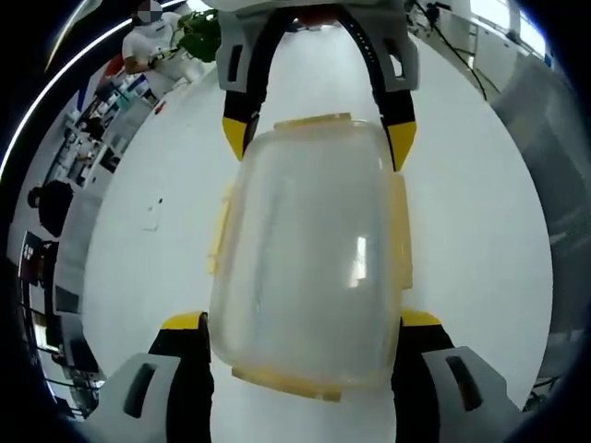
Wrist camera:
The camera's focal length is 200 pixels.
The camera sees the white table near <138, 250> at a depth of 259mm.
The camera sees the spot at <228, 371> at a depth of 148mm.
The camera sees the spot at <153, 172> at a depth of 341mm.
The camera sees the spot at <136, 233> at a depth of 280mm.
